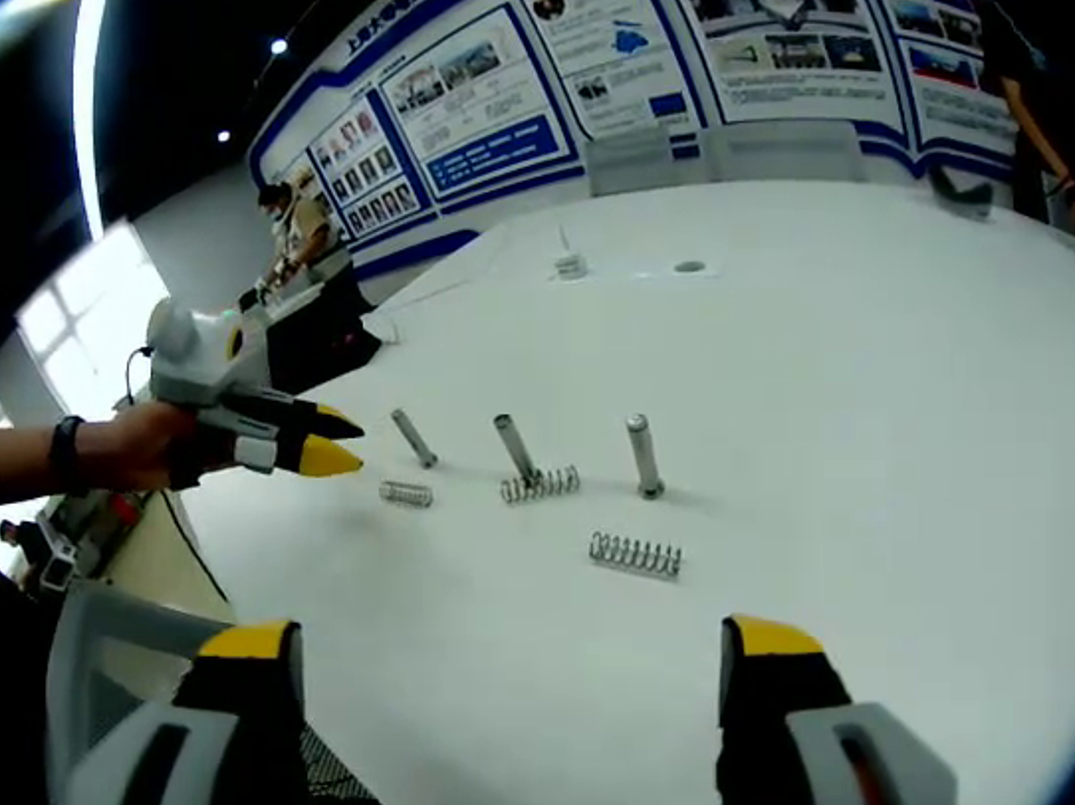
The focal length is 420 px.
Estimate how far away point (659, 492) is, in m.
0.244
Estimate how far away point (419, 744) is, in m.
0.170
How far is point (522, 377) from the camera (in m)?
0.409
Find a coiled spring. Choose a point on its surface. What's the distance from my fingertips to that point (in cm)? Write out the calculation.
Where the fingertips would meet: pixel (525, 620), depth ≈ 12.5 cm
Coiled spring: pixel (556, 482), depth ≈ 28.3 cm
Forward = object depth - fingertip depth = 28.3 - 12.5 = 15.8 cm
Right of the fingertips ≈ 2.5 cm
Down from the fingertips ≈ -2.6 cm
Distance = √(forward² + right² + down²) = √(15.8² + 2.5² + (-2.6)²) = 16.2 cm
